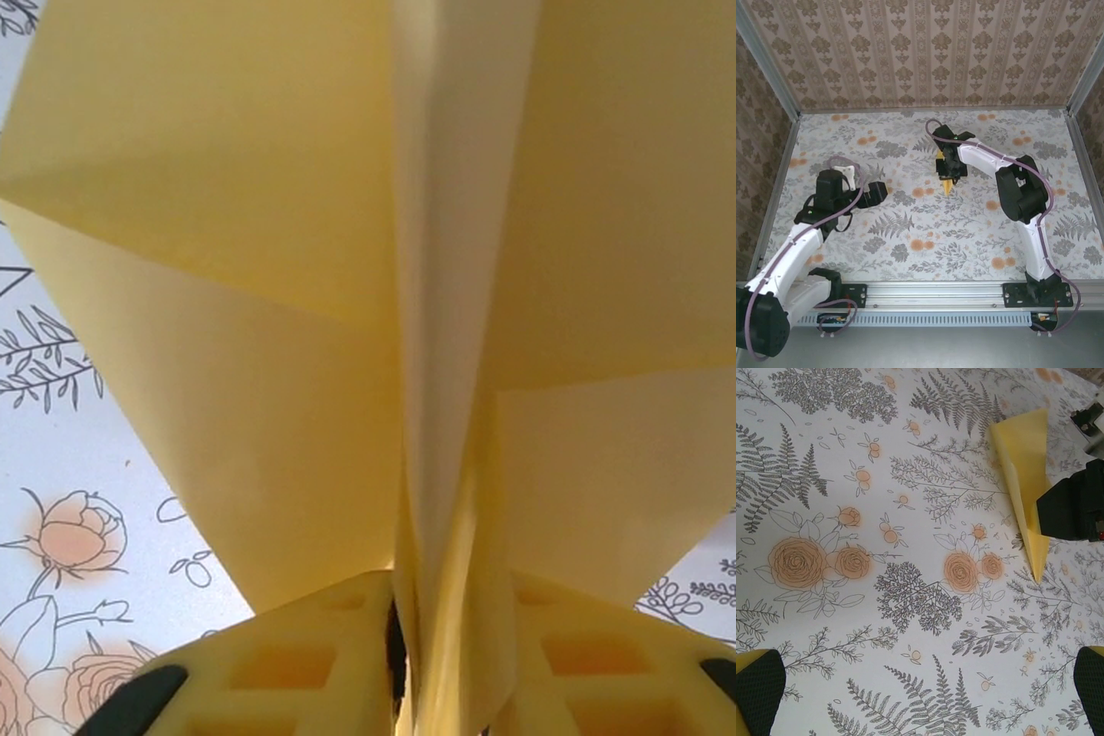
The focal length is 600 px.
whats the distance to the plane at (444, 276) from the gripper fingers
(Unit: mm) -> 49 millimetres.
